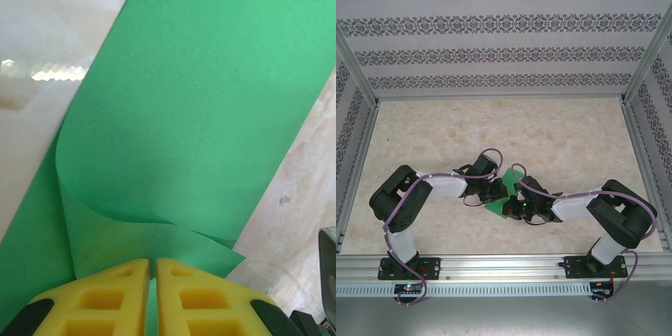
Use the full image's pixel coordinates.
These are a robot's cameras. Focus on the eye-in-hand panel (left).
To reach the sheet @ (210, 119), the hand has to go right.
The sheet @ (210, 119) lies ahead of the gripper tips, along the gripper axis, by 0.7 inches.
